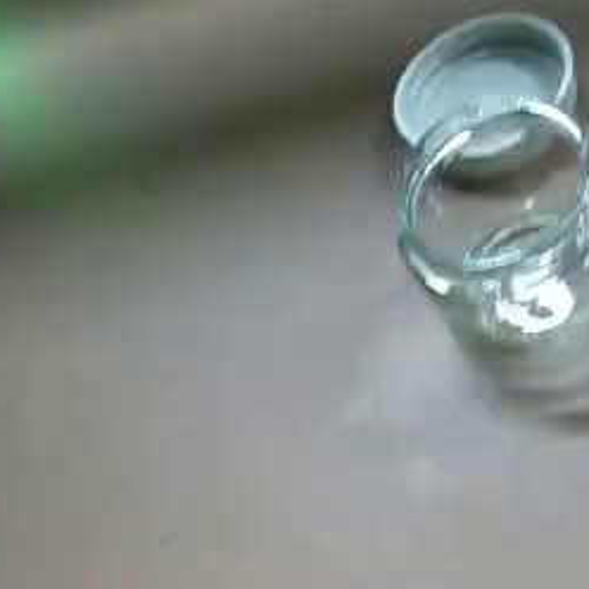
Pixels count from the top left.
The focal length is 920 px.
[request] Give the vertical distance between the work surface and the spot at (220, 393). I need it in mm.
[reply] 0
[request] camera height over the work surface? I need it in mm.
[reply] 316
